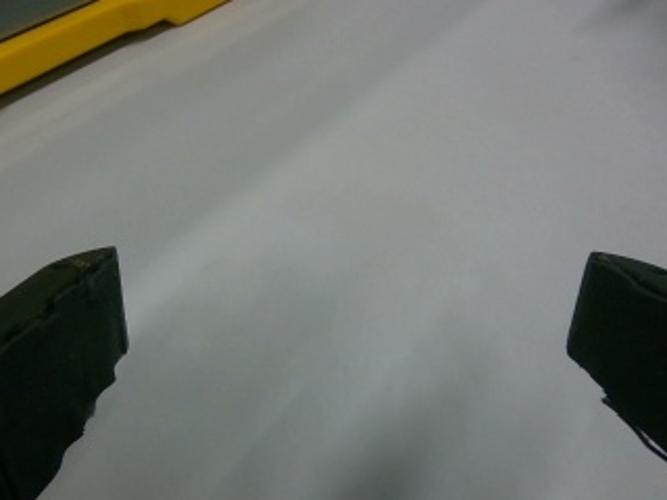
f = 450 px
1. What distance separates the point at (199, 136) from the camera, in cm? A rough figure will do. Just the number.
21
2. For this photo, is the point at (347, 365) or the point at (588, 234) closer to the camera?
point at (347, 365)
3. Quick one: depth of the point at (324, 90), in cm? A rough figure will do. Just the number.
24
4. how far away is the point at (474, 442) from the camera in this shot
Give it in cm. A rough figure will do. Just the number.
14
